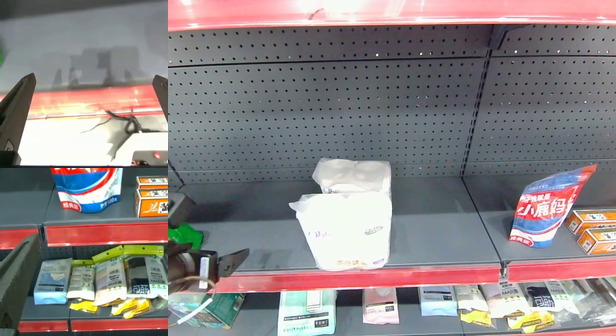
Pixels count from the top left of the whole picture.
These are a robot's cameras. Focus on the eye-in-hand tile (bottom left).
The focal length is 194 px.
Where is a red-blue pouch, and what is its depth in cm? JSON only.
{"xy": [85, 173], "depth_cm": 34.5}
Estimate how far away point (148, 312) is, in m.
0.673
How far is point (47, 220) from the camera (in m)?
0.376
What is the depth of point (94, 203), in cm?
37.4
